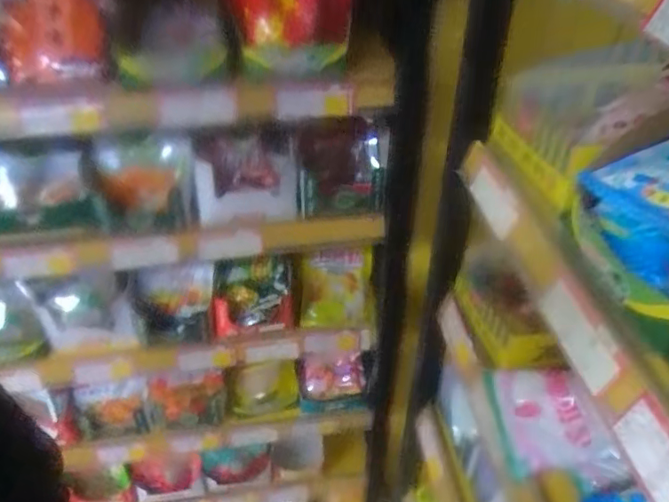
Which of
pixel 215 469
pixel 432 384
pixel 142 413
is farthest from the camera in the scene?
pixel 432 384

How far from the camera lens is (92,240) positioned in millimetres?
716

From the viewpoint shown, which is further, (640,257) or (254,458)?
(254,458)

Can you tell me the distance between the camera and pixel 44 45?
23.82 inches

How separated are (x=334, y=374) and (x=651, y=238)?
2.474 feet

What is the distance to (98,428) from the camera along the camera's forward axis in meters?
0.98

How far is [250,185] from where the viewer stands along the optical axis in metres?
0.77

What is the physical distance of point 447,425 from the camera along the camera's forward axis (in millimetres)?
749

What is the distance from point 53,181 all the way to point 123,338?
0.27 m

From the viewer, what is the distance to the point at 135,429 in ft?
3.24

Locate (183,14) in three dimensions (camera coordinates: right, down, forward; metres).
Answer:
(-0.182, -0.284, 0.676)

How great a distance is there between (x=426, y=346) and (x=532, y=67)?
76.9 cm

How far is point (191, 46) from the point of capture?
2.281 feet

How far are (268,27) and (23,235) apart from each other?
40.1 cm

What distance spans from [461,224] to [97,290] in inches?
22.59

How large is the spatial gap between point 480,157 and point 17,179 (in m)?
0.54

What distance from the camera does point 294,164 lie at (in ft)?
2.44

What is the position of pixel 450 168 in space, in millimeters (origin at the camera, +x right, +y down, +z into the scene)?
(168, -120, 814)

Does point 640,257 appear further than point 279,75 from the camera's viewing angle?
No

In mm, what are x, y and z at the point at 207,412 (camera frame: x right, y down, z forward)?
(-226, 288, 998)

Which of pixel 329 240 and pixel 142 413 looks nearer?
pixel 329 240

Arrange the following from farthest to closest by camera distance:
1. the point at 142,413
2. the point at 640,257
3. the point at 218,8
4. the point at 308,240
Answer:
the point at 142,413, the point at 308,240, the point at 218,8, the point at 640,257

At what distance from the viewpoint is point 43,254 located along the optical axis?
0.72 meters
